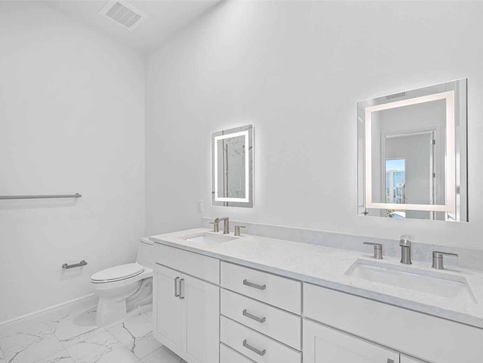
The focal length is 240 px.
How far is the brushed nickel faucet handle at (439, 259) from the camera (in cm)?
110.0
